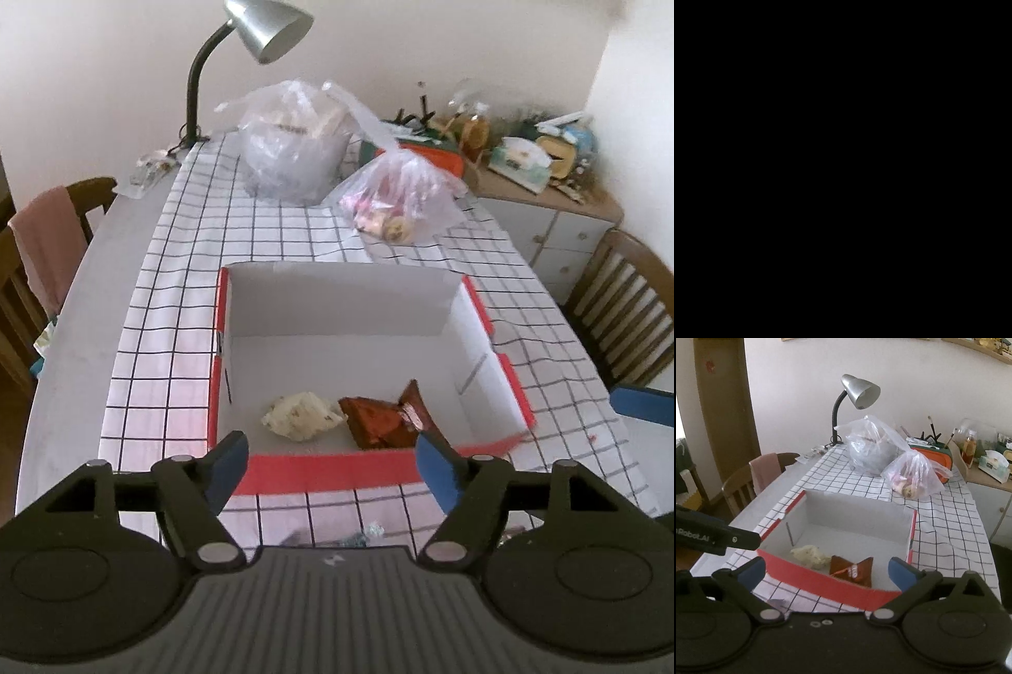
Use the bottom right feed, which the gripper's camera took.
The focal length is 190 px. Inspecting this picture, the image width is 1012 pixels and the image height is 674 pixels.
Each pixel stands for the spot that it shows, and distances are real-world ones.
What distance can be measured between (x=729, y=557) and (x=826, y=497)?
0.964 feet

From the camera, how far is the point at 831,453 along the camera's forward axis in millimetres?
878

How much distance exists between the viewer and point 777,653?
0.120 ft

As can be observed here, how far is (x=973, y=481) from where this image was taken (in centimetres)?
68.6

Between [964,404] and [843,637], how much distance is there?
3.689 feet

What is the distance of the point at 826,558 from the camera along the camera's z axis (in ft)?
1.264

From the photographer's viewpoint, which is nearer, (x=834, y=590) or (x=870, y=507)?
(x=834, y=590)

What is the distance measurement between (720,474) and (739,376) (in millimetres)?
1359

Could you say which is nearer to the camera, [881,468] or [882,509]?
[882,509]

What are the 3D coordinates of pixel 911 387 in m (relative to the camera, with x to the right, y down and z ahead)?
(0.356, -0.608, 0.812)

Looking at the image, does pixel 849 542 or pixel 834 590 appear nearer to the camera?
pixel 834 590

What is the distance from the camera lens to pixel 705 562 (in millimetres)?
396

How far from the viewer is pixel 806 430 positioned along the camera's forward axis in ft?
3.604

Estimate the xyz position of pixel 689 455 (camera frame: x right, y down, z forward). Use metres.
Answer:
(-1.540, -0.541, 1.437)

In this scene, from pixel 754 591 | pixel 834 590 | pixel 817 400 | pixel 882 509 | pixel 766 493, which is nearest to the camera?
pixel 834 590

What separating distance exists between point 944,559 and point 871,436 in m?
0.499

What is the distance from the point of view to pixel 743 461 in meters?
2.359

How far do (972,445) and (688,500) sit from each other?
2184 millimetres

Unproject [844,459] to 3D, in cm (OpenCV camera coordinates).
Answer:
(0.6, -21.5, 86.8)

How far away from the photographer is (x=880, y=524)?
0.449 m

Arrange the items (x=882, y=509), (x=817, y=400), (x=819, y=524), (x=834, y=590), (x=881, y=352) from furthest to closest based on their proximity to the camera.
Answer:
1. (x=817, y=400)
2. (x=881, y=352)
3. (x=819, y=524)
4. (x=882, y=509)
5. (x=834, y=590)

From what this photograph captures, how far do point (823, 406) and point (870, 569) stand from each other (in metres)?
0.945

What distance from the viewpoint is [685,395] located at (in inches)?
46.53
